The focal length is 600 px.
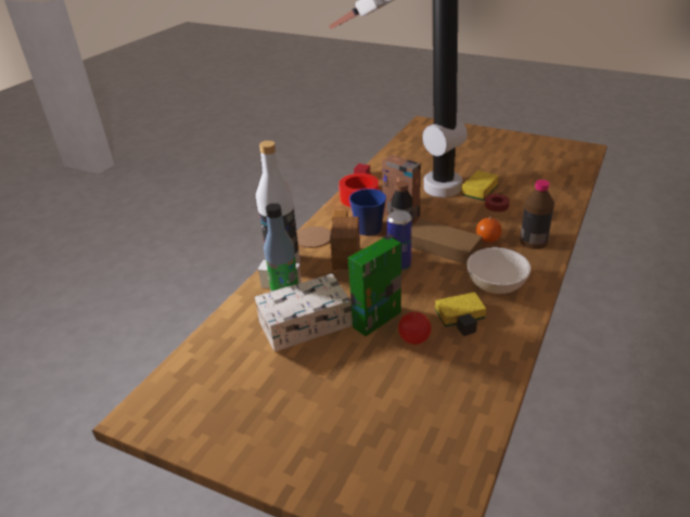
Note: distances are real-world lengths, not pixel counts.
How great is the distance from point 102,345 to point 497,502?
67.50 inches

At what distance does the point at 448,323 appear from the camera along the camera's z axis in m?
1.195

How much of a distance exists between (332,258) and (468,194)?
47.5 cm

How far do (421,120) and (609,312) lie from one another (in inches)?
49.42

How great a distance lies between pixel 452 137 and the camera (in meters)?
1.536

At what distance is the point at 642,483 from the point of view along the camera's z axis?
6.196 ft

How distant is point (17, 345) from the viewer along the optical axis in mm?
2639

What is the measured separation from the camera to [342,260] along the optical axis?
1.365 m

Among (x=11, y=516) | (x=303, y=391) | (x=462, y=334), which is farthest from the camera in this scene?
(x=11, y=516)

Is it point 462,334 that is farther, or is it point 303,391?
point 462,334

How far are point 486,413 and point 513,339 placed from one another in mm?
198

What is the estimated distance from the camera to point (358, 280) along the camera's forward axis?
1122mm

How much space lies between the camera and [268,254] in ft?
3.954

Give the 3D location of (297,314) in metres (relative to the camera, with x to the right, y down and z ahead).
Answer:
(-0.089, 0.108, 1.157)

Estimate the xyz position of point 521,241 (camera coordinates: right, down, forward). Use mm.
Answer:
(425, -42, 1422)

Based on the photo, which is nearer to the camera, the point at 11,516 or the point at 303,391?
the point at 303,391

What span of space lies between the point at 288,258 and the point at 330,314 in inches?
5.60

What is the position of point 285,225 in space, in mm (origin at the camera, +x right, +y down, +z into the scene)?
(-127, -71, 1316)

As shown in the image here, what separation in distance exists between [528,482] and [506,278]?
0.955 meters

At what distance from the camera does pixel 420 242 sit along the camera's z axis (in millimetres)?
1410

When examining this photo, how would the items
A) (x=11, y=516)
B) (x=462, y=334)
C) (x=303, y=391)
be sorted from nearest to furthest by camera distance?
(x=303, y=391), (x=462, y=334), (x=11, y=516)

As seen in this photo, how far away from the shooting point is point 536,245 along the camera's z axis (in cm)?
139.7
